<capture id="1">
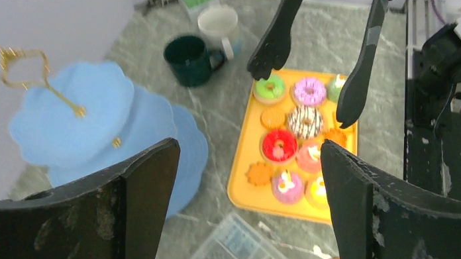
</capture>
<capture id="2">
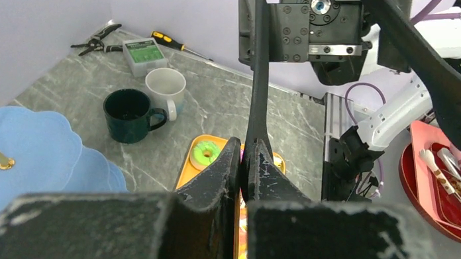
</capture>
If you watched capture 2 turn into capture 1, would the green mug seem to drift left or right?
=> right
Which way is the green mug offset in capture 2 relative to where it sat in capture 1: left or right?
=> left
